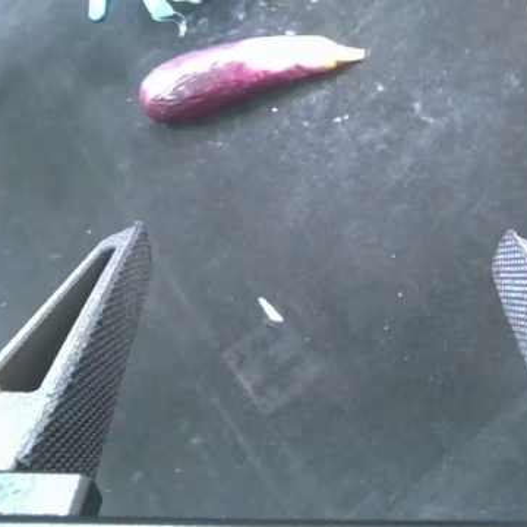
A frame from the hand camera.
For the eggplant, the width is 40 mm.
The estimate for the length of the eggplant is 150 mm.
